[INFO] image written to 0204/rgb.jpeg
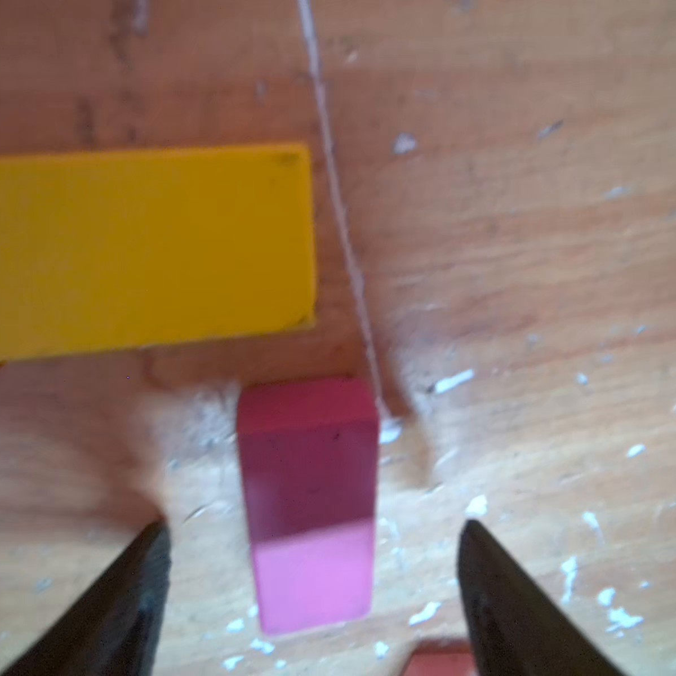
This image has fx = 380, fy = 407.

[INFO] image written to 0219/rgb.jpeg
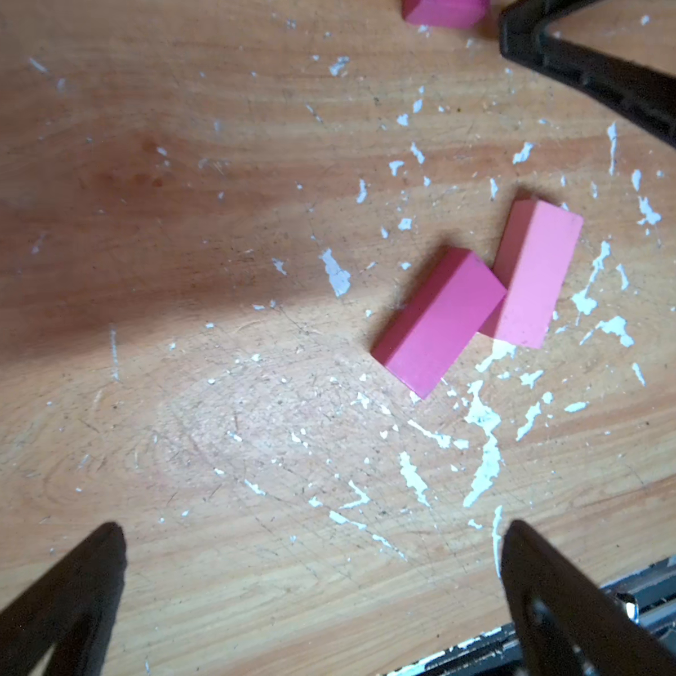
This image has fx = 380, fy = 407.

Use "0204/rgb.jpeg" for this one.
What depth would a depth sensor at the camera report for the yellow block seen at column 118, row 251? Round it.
Approximately 6 cm.

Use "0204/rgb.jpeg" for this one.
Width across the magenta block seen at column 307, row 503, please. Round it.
3 cm, roughly.

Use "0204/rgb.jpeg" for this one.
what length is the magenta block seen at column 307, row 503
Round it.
That's around 6 cm.

